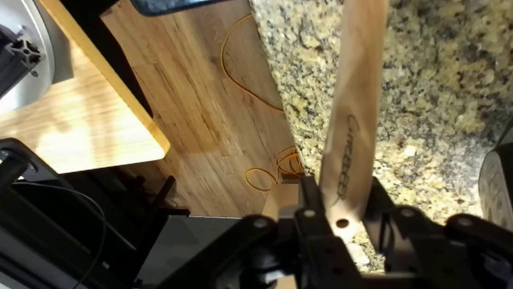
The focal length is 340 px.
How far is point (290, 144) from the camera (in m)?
1.68
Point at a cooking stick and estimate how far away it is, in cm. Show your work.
Pixel: (351, 116)
Endpoints: (330, 115), (377, 121)
Size in the image = sqrt((377 - 330)^2 + (121 - 115)^2) = 47 px
True size ≈ 1.9 cm
Depth = focal length * true size / size in the image = 340 * 1.9 / 47 = 13.7 cm
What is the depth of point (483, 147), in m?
0.36
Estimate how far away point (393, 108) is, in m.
0.35
